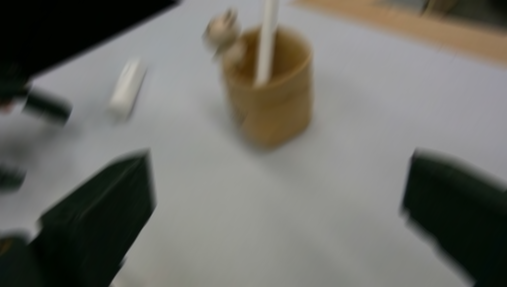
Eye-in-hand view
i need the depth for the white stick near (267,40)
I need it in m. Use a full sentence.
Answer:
The white stick near (267,40) is at a depth of 0.212 meters.
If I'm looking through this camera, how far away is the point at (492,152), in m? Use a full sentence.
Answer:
The point at (492,152) sits 0.204 meters from the camera.
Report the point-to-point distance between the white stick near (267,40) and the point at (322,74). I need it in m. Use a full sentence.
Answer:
From the white stick near (267,40) to the point at (322,74) it is 0.103 meters.
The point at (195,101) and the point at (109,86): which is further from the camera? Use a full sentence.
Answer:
Comparing the point at (195,101) with the point at (109,86), the object at greater depth is the point at (109,86).
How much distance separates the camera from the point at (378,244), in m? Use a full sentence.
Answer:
The range from the camera to the point at (378,244) is 0.177 meters.
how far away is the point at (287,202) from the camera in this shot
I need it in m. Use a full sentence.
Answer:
The point at (287,202) sits 0.206 meters from the camera.
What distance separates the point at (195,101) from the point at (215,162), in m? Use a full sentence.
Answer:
Measured in 3D, the distance from the point at (195,101) to the point at (215,162) is 0.091 meters.
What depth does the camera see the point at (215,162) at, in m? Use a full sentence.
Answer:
Seen from the camera, the point at (215,162) lies at a depth of 0.241 meters.
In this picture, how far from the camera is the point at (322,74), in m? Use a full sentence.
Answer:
The estimated depth of the point at (322,74) from the camera is 0.291 meters.
